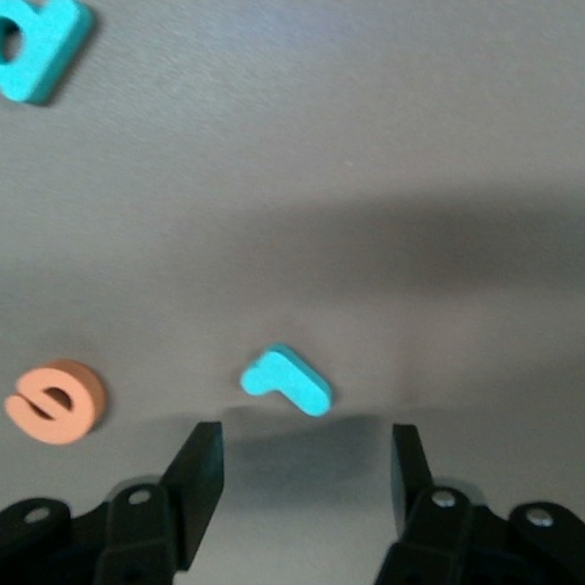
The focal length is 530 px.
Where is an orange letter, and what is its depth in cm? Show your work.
Position in the image: (57, 405)
Edge pixels: (27, 432), (89, 370)
Size in the image = √((89 − 27)² + (432 − 370)²) = 88 px
Actual size ≈ 2.7 cm
Distance from the camera = focal length × actual size ÷ size in the image = 530 × 2.7 ÷ 88 = 16.3 cm
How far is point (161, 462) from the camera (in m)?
0.172
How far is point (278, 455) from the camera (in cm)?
17.1
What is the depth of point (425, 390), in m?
0.165
